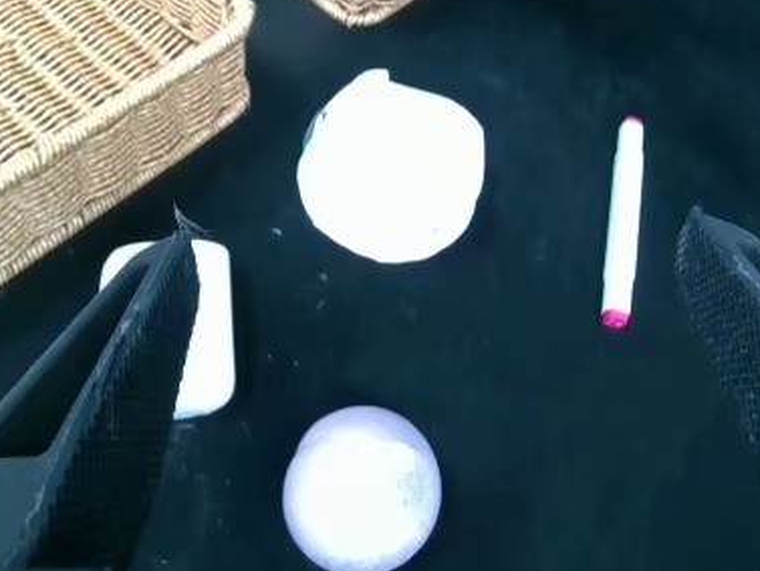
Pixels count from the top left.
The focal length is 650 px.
**Question:** Measured side to side, is the white soap bar at (x=394, y=144) larger than 0.051 m? Answer yes or no.
**Answer:** Yes.

**Question:** Estimate the distance between the camera and the white marker at (x=627, y=166). (in m) A rough figure will do. Number only.
**Answer:** 0.41

